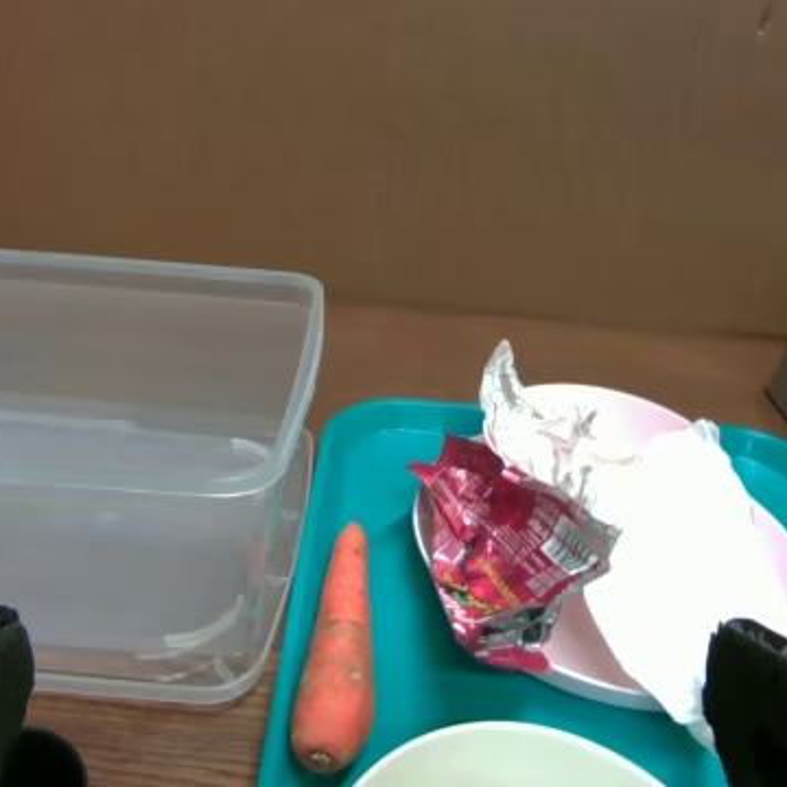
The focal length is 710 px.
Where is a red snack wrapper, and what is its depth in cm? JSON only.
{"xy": [523, 545], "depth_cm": 29.8}
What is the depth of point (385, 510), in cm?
37.7
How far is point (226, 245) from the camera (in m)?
0.600
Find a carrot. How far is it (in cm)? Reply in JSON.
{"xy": [333, 713], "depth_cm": 24.0}
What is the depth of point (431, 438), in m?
0.439
